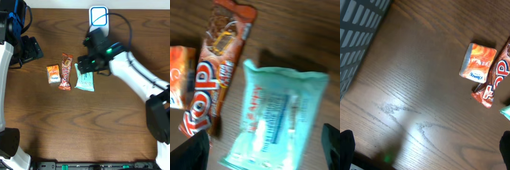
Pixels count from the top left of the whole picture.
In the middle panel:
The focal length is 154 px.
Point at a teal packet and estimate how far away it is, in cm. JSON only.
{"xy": [275, 125], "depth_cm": 13.9}
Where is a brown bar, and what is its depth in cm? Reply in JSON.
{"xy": [217, 71], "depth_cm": 16.8}
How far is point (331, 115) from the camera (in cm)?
15.8
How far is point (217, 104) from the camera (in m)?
0.184
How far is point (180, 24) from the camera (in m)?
0.200
